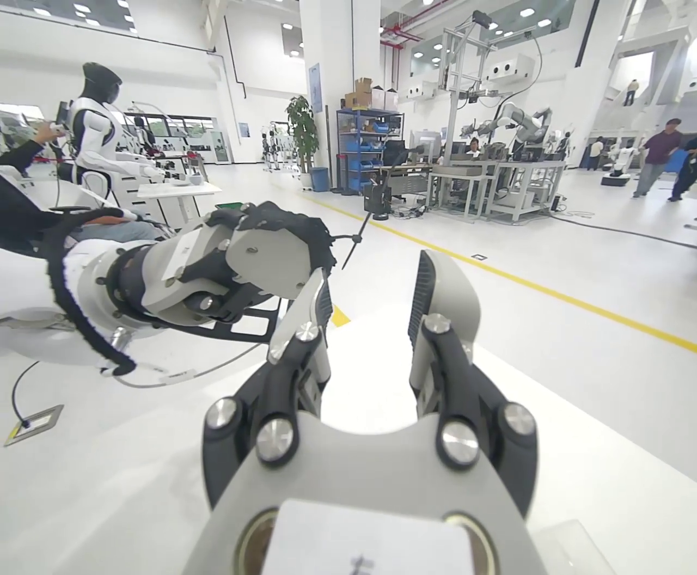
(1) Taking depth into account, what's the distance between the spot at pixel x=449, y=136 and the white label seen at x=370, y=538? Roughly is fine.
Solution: Approximately 4.66 metres.
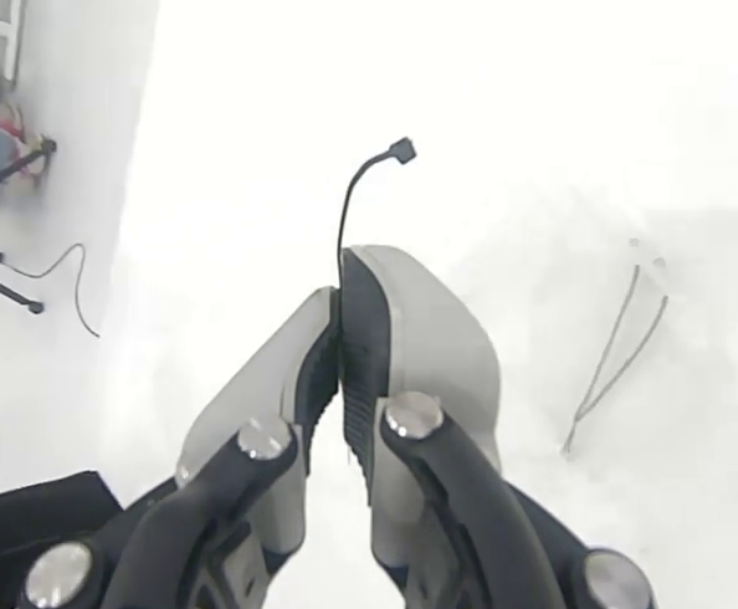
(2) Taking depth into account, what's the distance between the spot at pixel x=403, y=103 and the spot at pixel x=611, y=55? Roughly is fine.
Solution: Approximately 0.10 metres.
